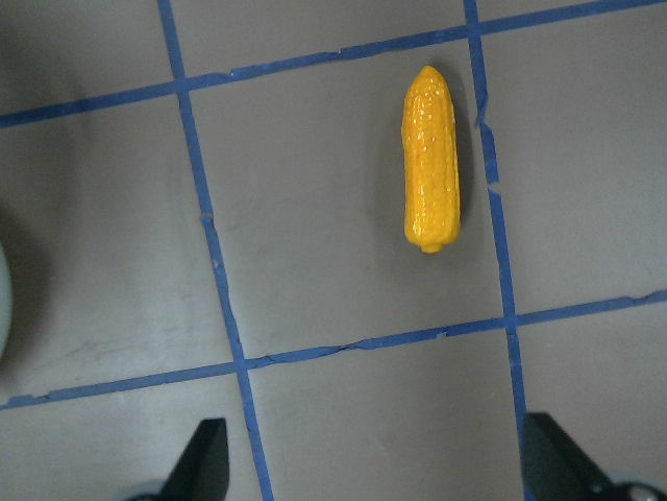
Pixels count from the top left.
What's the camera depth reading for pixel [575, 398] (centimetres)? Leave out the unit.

42.5

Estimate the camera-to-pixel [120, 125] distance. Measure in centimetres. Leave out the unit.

39.1

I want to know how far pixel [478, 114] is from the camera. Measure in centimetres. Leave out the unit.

38.8

